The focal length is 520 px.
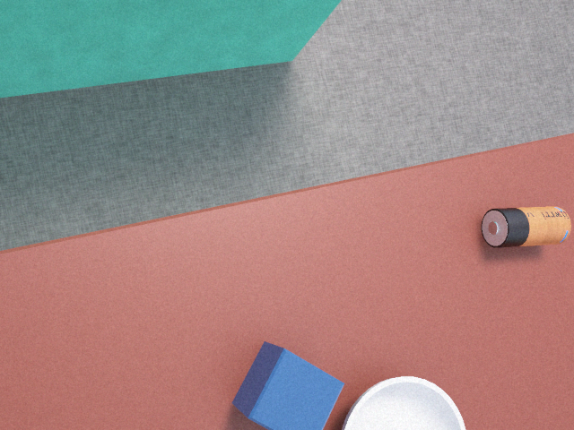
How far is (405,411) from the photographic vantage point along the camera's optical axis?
0.325 metres

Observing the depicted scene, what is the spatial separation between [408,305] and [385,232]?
4.9 cm

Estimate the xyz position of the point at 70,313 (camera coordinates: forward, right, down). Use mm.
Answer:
(273, -116, 53)

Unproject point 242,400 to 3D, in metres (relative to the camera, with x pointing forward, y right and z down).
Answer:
(0.280, -0.024, 0.100)

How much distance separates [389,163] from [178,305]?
3.089ft

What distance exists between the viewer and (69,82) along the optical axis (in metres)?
0.942

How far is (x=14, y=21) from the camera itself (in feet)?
2.273

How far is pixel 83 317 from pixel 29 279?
0.115ft

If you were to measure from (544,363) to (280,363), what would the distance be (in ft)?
0.677

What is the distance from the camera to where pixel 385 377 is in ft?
1.075

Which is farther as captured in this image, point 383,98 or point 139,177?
point 383,98

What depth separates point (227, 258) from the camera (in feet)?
1.001

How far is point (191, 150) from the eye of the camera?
103.2cm

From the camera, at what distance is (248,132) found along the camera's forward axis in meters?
1.076

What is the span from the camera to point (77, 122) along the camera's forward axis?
0.967 meters
